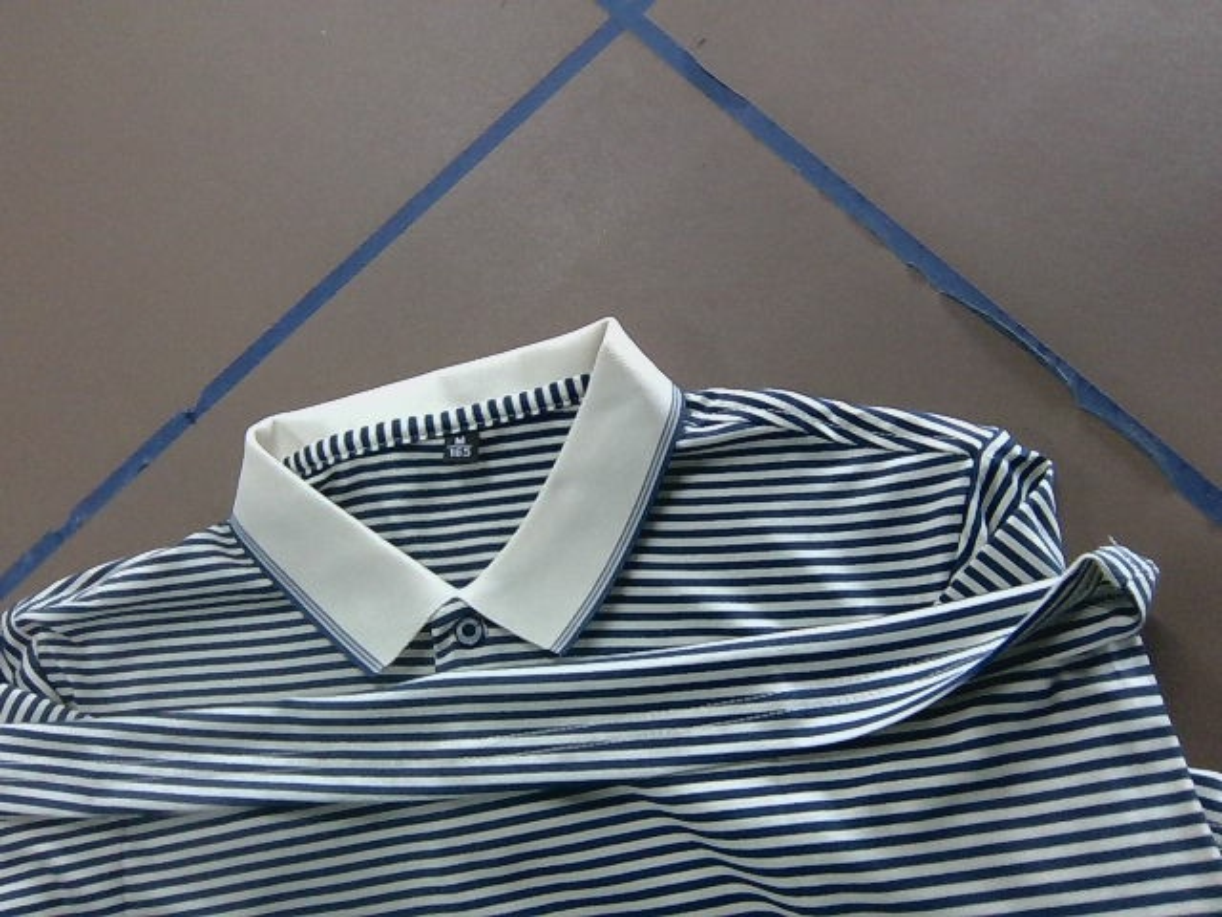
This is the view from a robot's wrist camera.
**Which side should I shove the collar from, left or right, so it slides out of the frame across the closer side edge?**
right

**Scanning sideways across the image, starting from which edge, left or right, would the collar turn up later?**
right

